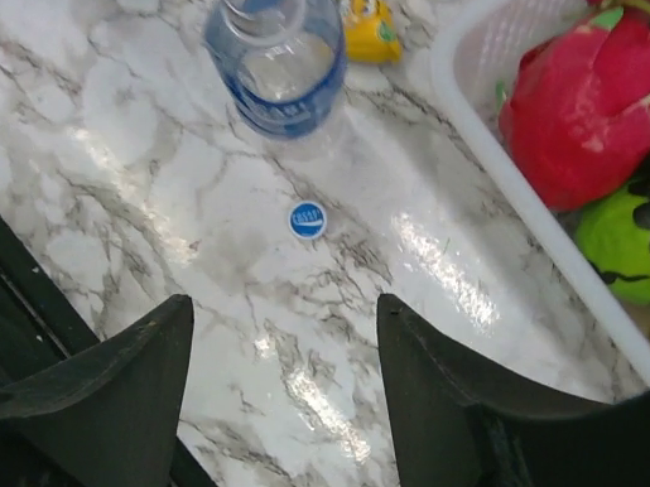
the spot at pixel (447, 278) depth (from camera) = 375 mm
distant one of the spot at pixel (82, 299), the spot at pixel (351, 23) = the spot at pixel (82, 299)
depth at the spot at pixel (277, 239) = 379 mm
the spot at pixel (147, 13) / the spot at pixel (277, 239) distance = 204 mm
the spot at pixel (220, 300) distance to camera = 382 mm
line length the spot at pixel (220, 300) to the spot at pixel (82, 299) = 112 mm
depth reading for the spot at pixel (336, 393) = 380 mm
